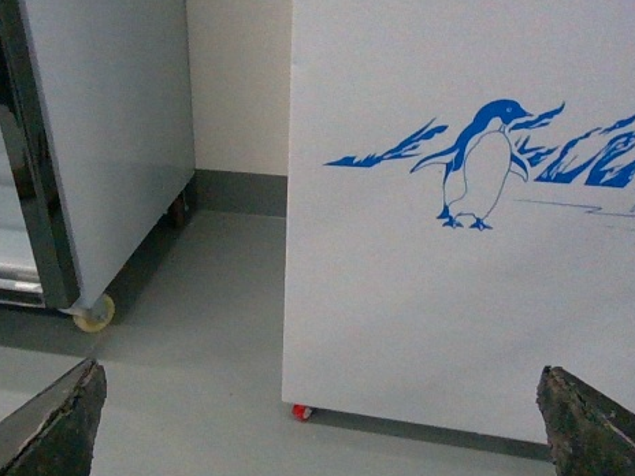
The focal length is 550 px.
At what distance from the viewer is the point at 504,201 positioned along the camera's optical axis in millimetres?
482

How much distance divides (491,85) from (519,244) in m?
0.15

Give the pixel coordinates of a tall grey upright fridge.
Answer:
(96, 96)

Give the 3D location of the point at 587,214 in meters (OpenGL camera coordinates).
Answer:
(0.226, 0.019, -0.479)

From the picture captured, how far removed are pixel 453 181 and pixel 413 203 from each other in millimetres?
38

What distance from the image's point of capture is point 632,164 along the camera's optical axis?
17.94 inches

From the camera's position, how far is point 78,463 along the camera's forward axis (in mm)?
84

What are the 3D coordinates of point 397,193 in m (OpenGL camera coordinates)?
(0.069, 0.038, -0.491)

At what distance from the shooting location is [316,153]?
0.48 meters

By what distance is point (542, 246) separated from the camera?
501mm

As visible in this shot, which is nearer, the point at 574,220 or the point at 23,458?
the point at 23,458

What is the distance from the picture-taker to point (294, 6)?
43.1cm

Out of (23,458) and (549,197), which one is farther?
(549,197)

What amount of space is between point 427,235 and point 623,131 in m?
0.17

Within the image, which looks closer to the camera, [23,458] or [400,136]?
[23,458]

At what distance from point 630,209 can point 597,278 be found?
0.07m

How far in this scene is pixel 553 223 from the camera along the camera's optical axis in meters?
0.49

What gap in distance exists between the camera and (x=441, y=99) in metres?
0.45
